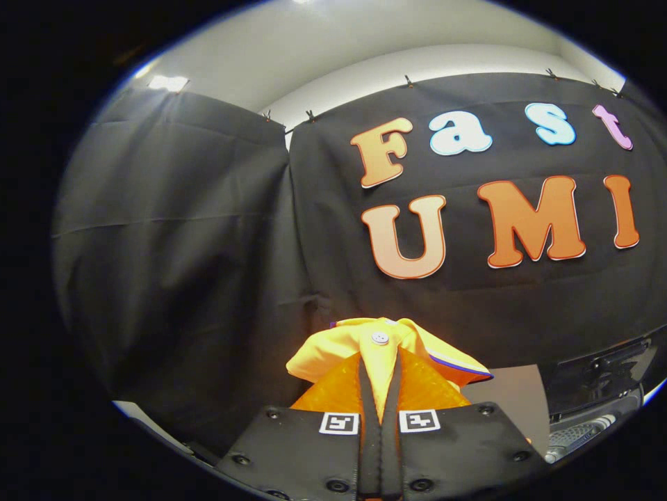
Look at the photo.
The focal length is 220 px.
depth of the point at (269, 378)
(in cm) approx. 64.5 centimeters
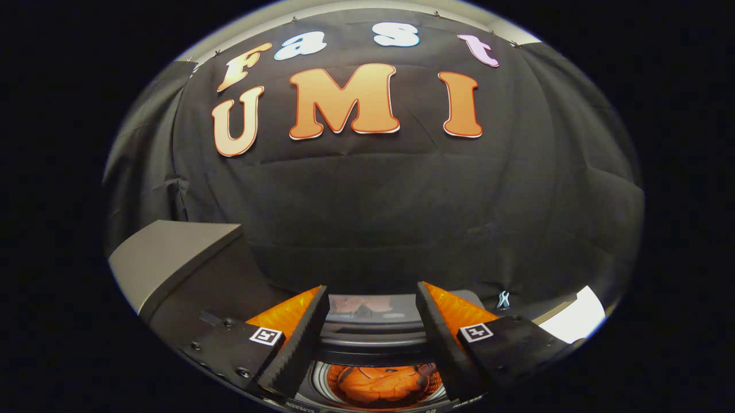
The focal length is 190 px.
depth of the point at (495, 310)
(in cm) approx. 85.4 centimeters
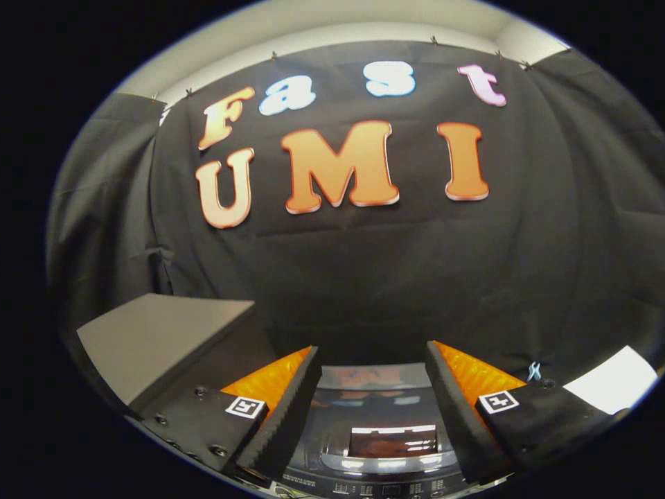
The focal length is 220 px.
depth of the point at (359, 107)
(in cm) approx. 62.4 centimeters
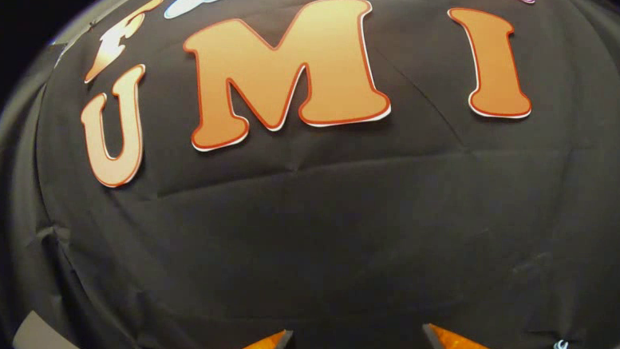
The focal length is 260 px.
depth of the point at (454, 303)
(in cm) approx. 46.6 centimeters
